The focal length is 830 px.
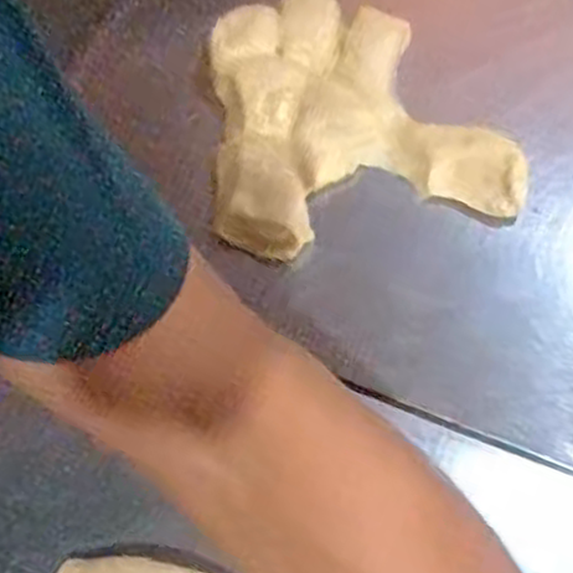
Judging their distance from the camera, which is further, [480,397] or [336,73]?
[336,73]

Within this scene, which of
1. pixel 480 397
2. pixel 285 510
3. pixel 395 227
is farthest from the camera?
pixel 395 227

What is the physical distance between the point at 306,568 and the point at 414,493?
4.6 cm

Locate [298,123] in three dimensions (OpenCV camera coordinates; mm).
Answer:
(9, -102, 547)

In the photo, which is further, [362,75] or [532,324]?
[362,75]

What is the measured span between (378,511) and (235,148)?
0.322m

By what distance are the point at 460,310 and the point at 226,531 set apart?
10.53 inches

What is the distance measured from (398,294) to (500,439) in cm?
11.0

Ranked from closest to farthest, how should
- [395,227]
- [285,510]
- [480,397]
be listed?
[285,510]
[480,397]
[395,227]

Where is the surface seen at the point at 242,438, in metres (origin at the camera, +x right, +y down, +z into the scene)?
(-0.014, 0.050, 0.272)

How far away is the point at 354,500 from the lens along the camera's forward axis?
0.888ft

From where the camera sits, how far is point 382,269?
1.706 feet

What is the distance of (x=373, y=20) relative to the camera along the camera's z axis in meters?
0.582

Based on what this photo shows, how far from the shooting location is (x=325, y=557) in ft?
0.894

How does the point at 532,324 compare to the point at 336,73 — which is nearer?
the point at 532,324

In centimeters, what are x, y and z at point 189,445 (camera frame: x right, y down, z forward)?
(-3.1, 5.2, 27.2)

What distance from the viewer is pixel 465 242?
522 millimetres

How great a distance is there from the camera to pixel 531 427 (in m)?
0.467

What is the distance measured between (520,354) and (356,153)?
0.171 m

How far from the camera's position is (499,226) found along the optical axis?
1.717ft

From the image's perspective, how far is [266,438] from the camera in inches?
10.72

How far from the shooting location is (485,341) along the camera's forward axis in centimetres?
49.5

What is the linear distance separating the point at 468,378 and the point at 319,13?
0.872 feet
